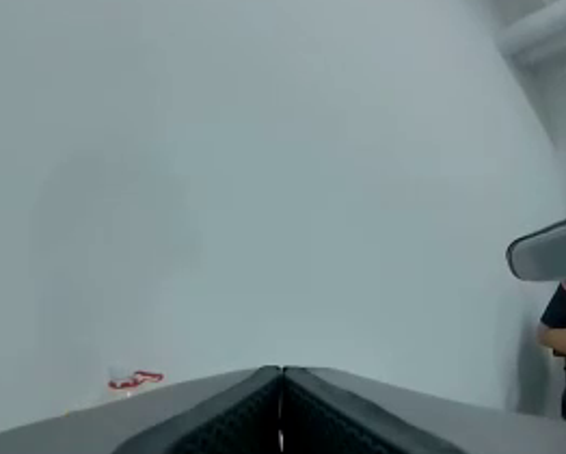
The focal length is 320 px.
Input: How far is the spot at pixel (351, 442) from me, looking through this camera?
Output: 2.9 inches
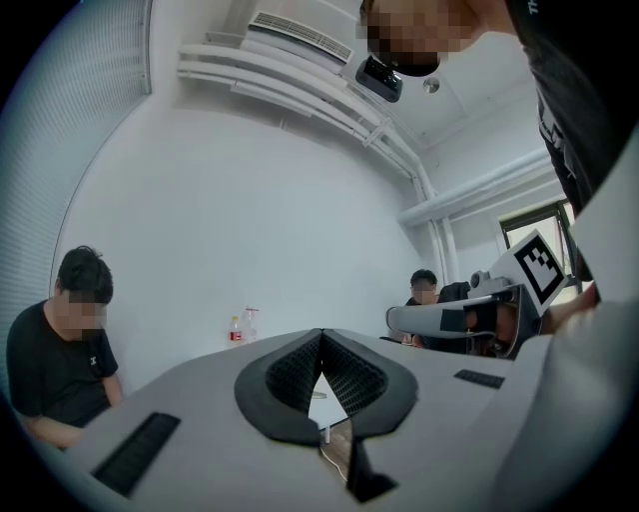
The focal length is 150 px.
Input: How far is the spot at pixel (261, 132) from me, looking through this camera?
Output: 40.8 inches
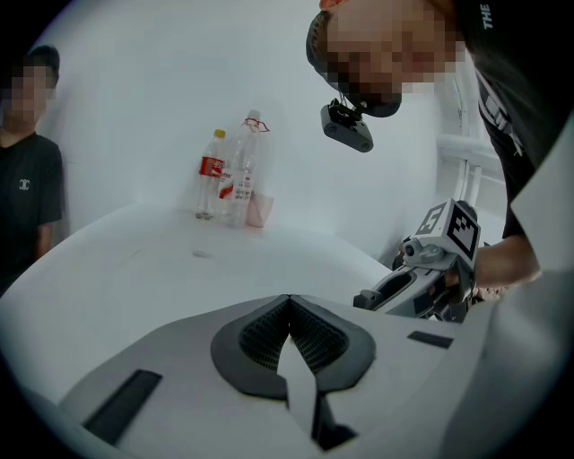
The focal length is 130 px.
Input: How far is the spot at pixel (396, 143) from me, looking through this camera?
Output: 23.1 inches
